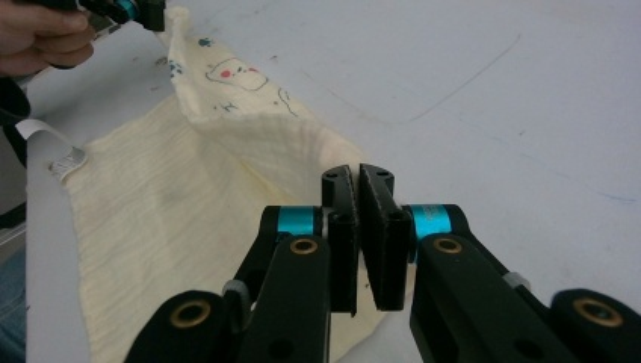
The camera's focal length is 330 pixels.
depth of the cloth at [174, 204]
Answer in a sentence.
Relative to the camera, the cloth at [174, 204] sits at a depth of 23.6 centimeters.

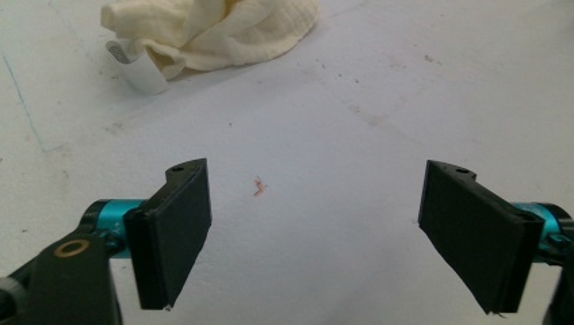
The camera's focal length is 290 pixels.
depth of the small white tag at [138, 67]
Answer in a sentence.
Relative to the camera, the small white tag at [138, 67] sits at a depth of 20.0 centimeters.

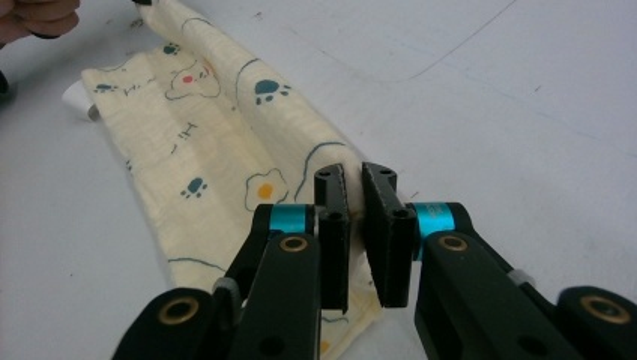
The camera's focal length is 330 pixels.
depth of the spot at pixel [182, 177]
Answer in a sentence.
Relative to the camera, the spot at pixel [182, 177] sits at a depth of 20.1 centimeters.

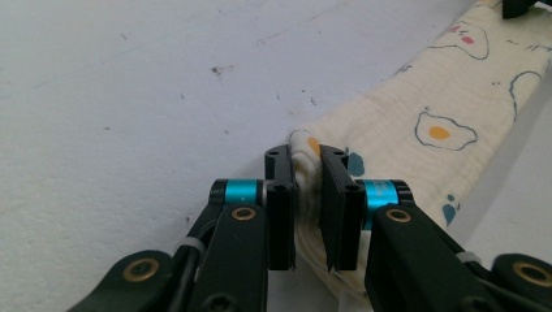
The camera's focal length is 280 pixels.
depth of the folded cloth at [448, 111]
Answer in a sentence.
Relative to the camera, the folded cloth at [448, 111] sits at a depth of 17.4 centimeters.

